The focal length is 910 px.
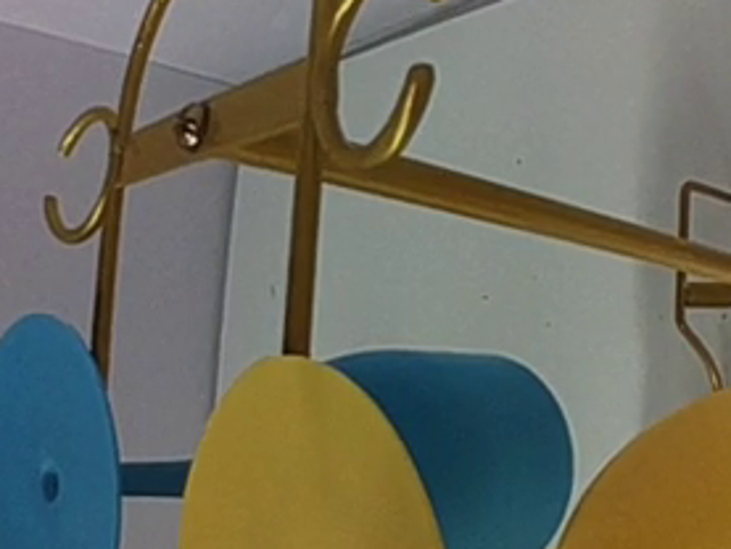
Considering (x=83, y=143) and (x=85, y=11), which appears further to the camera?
(x=83, y=143)

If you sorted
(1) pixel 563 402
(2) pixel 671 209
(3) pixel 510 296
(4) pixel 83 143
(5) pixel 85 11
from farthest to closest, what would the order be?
(4) pixel 83 143, (5) pixel 85 11, (3) pixel 510 296, (1) pixel 563 402, (2) pixel 671 209

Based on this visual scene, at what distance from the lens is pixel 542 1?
0.571 meters

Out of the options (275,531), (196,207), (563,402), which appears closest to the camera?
(275,531)

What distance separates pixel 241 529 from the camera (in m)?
0.131

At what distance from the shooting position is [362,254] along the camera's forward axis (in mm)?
690

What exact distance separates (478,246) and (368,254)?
0.399 ft

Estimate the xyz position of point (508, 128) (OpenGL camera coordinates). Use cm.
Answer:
(9.2, 9.6, -58.3)

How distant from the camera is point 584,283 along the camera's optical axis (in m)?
0.513

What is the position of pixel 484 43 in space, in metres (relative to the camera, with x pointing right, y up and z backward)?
(0.081, 0.161, -0.613)

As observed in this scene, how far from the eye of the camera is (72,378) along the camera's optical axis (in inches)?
7.29

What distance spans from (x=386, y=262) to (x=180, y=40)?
29.9 cm

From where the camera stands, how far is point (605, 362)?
49.2cm

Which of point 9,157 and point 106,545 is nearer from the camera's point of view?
point 106,545

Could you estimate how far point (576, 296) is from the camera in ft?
1.693

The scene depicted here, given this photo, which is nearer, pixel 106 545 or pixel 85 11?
pixel 106 545

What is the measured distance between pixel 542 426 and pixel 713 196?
229 millimetres

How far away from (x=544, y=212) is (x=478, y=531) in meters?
0.099

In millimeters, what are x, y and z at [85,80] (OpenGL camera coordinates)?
(-262, 178, -805)

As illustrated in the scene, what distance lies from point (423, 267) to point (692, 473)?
1.591 feet

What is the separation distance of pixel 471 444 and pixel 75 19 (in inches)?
24.71

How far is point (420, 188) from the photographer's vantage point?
19.9cm

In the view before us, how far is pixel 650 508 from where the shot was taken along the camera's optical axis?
5.76 inches
